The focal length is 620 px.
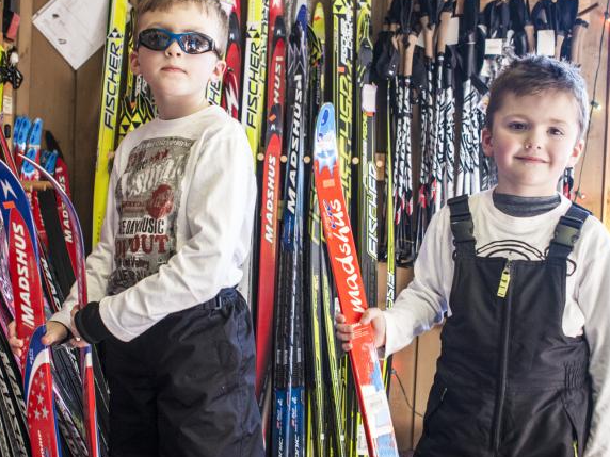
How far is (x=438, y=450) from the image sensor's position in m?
1.20

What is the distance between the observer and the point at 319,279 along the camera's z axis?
2263 millimetres

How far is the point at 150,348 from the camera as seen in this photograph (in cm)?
125

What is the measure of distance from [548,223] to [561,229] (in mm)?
46

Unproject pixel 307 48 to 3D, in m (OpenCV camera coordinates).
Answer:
(0.01, -0.68, 2.35)

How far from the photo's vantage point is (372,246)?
2340 mm

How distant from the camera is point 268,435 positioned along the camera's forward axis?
2.20m

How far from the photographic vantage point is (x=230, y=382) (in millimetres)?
1264

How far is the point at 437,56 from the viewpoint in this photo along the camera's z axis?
2.42m

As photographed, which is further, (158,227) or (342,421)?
(342,421)

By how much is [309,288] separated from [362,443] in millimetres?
569

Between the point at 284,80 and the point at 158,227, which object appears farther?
the point at 284,80

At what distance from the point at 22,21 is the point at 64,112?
36cm

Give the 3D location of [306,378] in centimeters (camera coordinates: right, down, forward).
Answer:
(1, 54, 223)

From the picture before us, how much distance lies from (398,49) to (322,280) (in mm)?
936

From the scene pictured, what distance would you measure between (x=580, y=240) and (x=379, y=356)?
456 millimetres

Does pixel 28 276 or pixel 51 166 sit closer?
pixel 28 276

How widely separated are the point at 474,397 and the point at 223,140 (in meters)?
0.70

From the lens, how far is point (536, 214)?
1245 millimetres

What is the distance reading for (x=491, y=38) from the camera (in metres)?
2.41

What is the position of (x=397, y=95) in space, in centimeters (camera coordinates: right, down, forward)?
(35, -51, 240)
